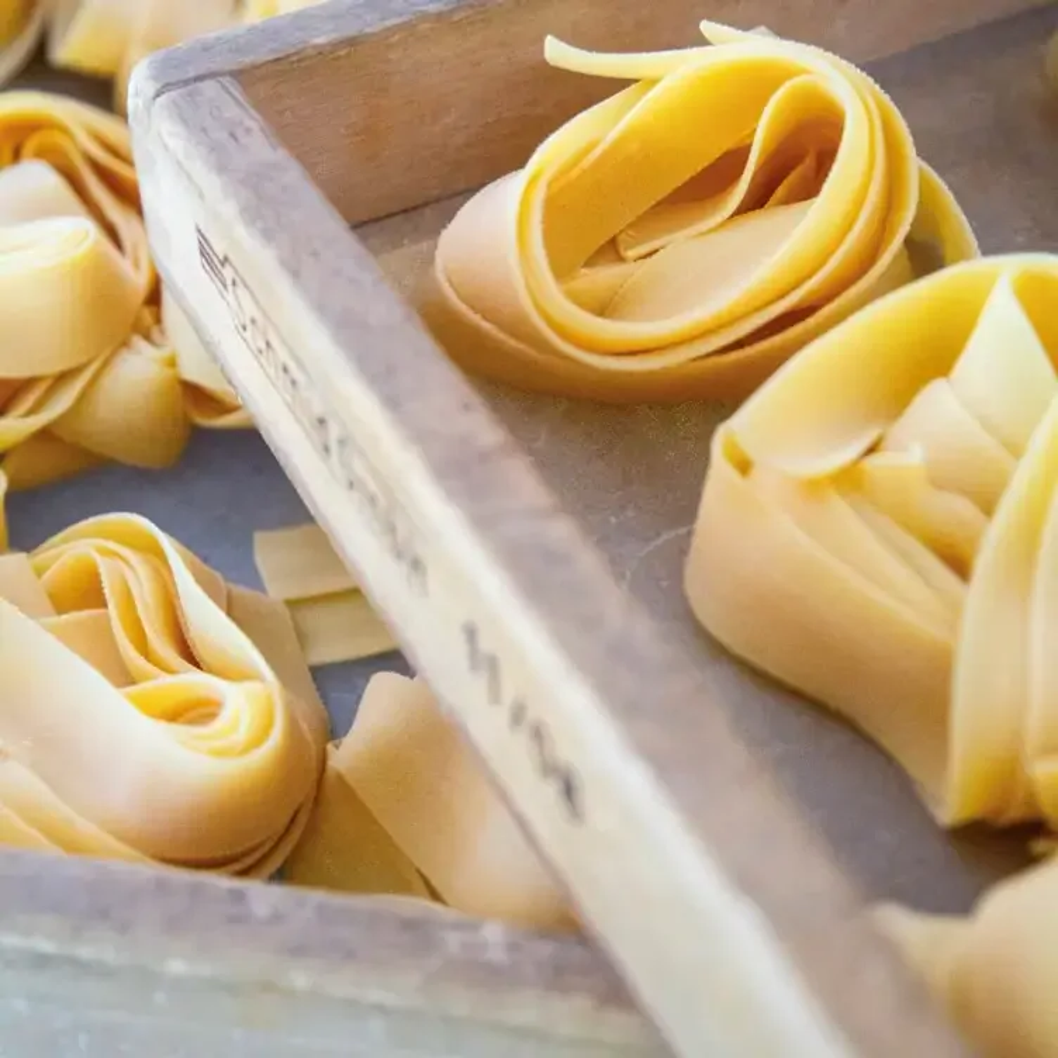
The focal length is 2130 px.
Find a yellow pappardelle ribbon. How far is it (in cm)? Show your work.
Position in the image: (691, 225)
Edges: (425, 318), (915, 149)
Span in the image = sqrt((915 - 425)**2 + (318 - 149)**2) = 518 px
True span ~ 9.5 cm
Depth = focal length * true span / span in the image = 2130 * 9.5 / 518 = 39.1 cm
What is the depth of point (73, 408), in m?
0.483
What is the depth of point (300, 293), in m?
0.336
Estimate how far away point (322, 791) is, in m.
0.415
